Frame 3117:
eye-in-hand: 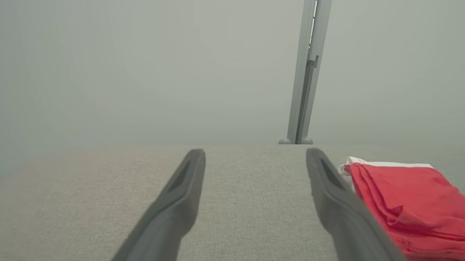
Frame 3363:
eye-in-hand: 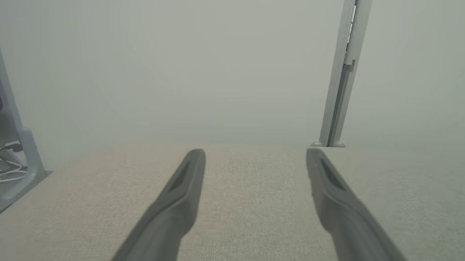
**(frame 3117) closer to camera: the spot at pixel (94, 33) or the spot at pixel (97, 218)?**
spot at pixel (97, 218)

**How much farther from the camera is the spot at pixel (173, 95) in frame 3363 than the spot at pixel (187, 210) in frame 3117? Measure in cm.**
70.5

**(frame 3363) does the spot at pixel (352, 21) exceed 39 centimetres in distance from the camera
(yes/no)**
Yes.

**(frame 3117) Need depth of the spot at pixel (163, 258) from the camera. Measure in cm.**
6.3

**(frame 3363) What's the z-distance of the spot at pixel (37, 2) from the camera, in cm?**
71.0

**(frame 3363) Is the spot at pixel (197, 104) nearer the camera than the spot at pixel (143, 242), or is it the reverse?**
spot at pixel (143, 242)

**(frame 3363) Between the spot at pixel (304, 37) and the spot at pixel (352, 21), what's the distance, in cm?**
14.1

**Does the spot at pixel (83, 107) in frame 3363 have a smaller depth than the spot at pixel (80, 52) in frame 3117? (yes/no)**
No.

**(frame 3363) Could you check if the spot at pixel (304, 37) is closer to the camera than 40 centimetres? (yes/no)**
No.

